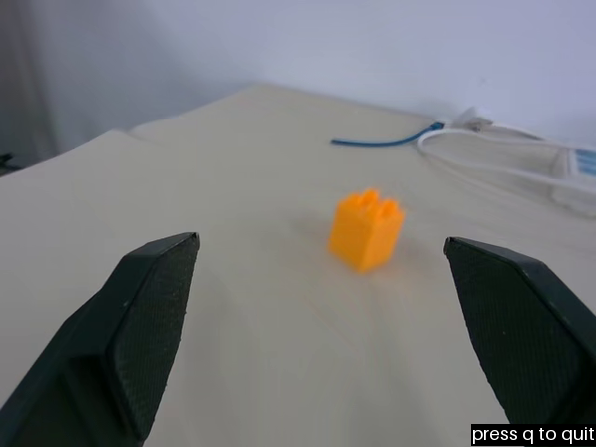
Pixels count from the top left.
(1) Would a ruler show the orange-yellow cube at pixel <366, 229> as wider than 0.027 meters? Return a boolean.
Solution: true
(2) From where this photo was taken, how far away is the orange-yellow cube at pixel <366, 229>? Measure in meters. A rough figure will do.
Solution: The camera sees the orange-yellow cube at pixel <366, 229> at a depth of 0.22 meters.
